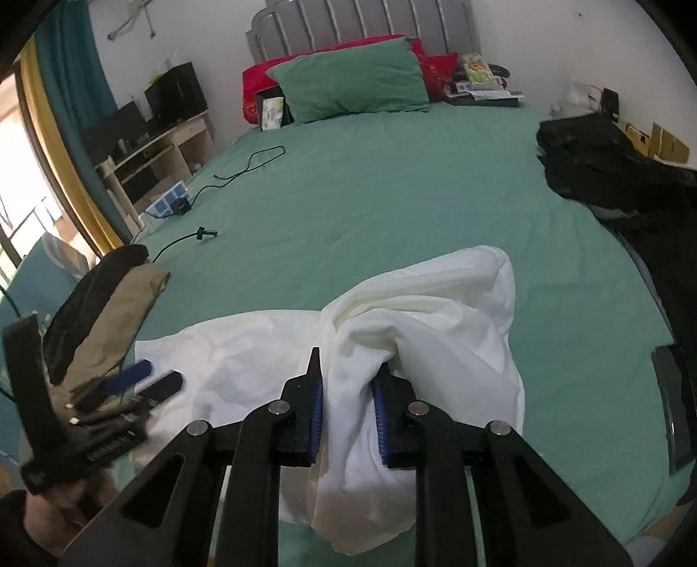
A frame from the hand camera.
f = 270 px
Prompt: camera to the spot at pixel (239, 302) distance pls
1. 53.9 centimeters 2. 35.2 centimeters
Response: 2

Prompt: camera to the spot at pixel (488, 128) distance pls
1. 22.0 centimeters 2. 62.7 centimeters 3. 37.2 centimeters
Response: 2

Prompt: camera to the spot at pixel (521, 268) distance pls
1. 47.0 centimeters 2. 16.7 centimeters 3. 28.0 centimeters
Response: 3

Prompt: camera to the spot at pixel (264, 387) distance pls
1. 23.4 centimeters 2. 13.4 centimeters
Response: 1

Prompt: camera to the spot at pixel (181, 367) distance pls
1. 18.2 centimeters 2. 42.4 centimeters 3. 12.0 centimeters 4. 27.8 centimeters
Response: 4

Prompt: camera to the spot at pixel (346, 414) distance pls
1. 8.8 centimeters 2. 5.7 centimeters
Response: 1

